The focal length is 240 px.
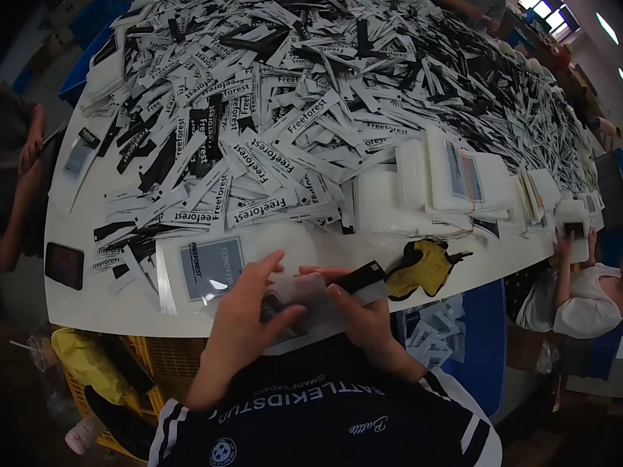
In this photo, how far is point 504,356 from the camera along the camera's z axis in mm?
510

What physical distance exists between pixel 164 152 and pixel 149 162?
36 millimetres

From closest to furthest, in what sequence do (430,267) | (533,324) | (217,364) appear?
1. (217,364)
2. (430,267)
3. (533,324)

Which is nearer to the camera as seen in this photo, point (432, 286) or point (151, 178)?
point (151, 178)

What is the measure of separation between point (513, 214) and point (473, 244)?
118 millimetres

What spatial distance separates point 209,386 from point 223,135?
366 mm

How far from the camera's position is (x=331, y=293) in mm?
233

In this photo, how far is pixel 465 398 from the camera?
221 mm

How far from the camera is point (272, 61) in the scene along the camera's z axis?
35.9 cm

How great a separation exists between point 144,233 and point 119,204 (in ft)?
0.309

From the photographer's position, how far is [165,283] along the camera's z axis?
0.329m

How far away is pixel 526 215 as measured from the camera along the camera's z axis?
323 mm

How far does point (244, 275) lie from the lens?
23.4 centimetres

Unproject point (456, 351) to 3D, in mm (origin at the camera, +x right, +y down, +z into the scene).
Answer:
(581, 483, 750)

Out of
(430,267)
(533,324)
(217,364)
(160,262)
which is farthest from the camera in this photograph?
(533,324)

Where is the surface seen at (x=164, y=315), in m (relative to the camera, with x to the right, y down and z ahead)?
(-0.249, 0.136, 0.328)

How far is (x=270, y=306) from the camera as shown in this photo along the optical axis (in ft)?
0.915

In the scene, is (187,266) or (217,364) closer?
(217,364)

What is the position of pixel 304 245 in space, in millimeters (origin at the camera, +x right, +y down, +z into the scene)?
(-11, 17, 345)

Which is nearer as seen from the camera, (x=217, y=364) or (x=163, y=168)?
(x=217, y=364)

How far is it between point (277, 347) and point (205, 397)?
128 millimetres

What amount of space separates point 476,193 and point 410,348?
64.2 cm

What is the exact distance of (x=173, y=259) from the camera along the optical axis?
33.3 centimetres
